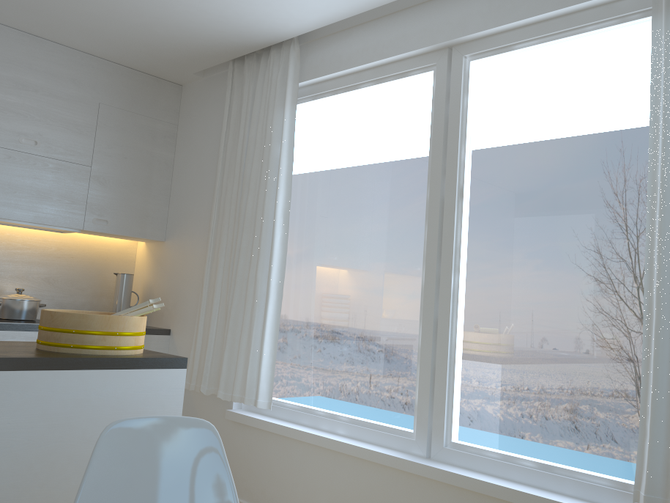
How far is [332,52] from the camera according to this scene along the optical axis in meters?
3.59

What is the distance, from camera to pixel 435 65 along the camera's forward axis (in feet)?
10.4

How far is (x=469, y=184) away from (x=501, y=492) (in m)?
1.30

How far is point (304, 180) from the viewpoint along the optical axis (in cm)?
377

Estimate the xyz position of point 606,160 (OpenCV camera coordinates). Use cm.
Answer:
(107, -36, 253)

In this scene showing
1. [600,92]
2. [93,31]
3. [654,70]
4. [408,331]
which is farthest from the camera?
[93,31]

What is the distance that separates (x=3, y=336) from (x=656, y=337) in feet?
10.8

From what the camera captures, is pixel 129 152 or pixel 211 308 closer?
pixel 211 308

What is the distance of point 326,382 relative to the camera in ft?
11.3

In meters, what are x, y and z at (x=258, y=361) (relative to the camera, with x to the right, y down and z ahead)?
(-0.43, 0.60, 3.62)

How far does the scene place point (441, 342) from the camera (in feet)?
9.66

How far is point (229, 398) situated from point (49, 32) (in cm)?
245

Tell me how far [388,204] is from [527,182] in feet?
2.53

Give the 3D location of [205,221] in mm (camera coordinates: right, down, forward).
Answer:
(-856, -197, 4274)

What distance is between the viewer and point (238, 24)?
3.58 meters

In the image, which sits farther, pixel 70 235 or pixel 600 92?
pixel 70 235

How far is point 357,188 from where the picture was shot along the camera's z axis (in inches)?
136

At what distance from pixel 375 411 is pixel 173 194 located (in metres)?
2.27

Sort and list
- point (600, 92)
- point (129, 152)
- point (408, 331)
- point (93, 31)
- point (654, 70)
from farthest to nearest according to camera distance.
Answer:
point (129, 152) → point (93, 31) → point (408, 331) → point (600, 92) → point (654, 70)

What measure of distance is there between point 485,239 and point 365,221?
73 cm

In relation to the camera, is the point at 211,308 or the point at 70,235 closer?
the point at 211,308

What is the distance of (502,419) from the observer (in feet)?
8.95

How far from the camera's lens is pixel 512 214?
2.80 meters
